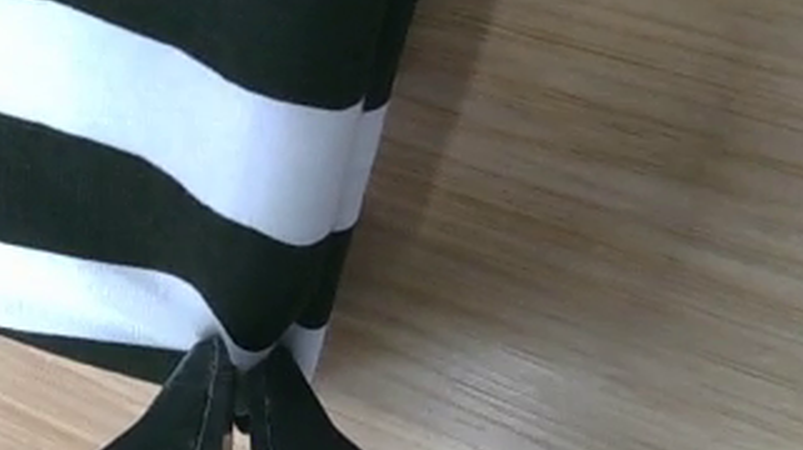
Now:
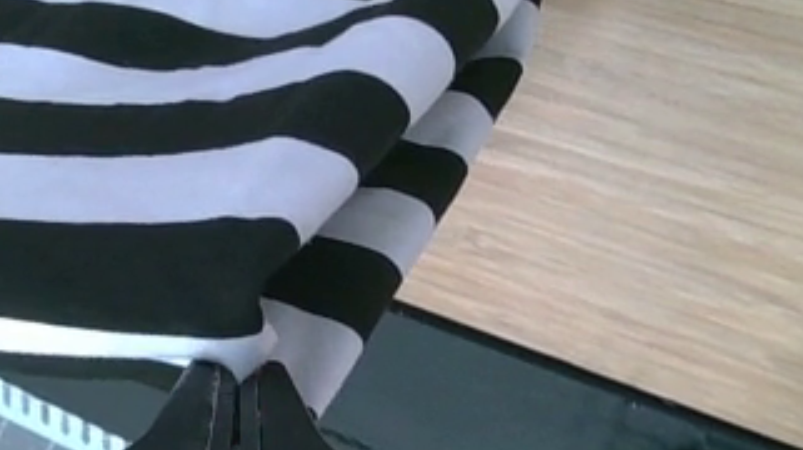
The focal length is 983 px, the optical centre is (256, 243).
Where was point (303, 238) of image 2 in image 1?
moved
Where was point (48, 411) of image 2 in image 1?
out of view
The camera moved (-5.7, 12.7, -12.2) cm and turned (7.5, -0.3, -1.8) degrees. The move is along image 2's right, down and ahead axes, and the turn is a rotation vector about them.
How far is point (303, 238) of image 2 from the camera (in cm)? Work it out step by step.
Same point in image 1: it moved, so can't triangulate
Depth: about 16.4 cm
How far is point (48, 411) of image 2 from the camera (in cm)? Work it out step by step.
Same point in image 1: out of view, so can't triangulate
Depth: about 43.5 cm
